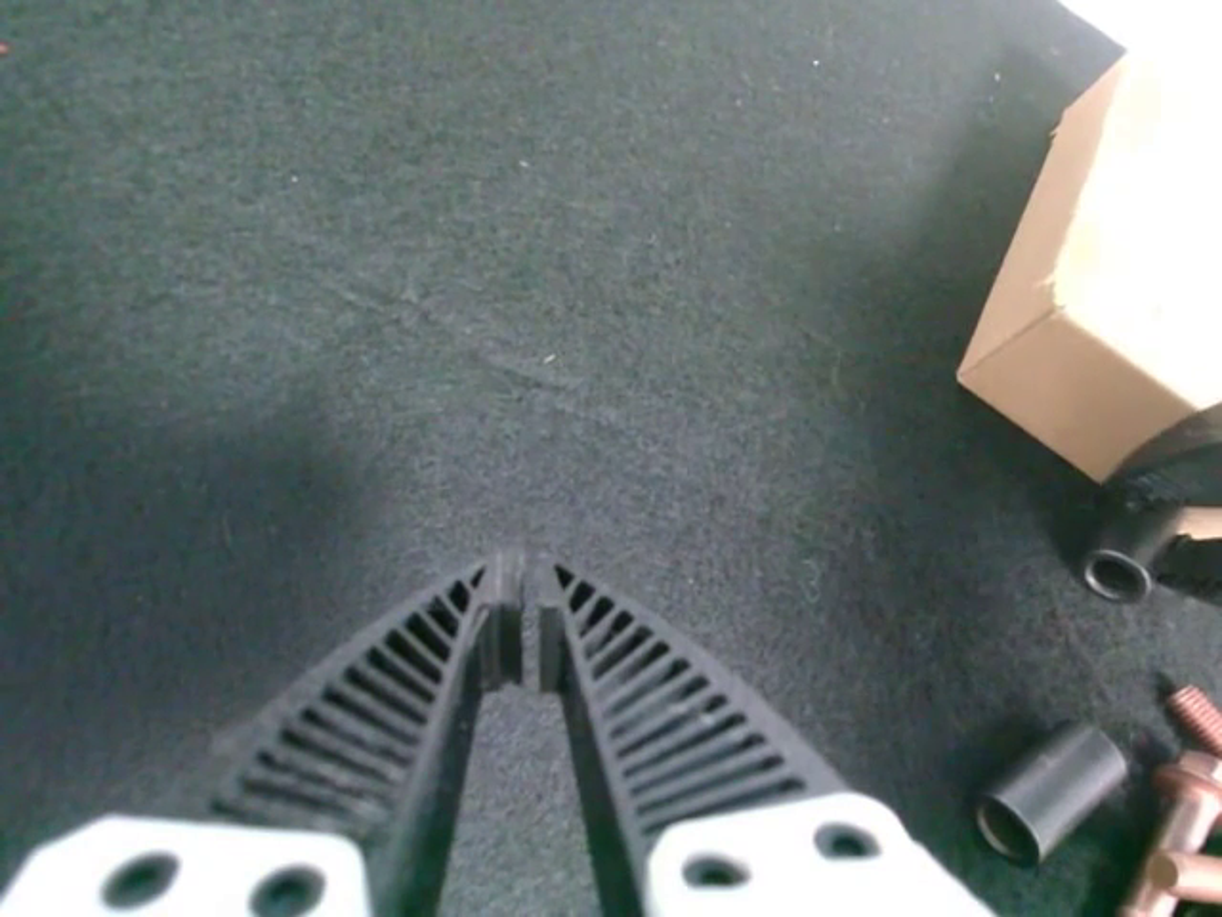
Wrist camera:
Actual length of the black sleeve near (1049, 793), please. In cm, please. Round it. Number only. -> 4
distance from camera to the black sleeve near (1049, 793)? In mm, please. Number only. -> 185
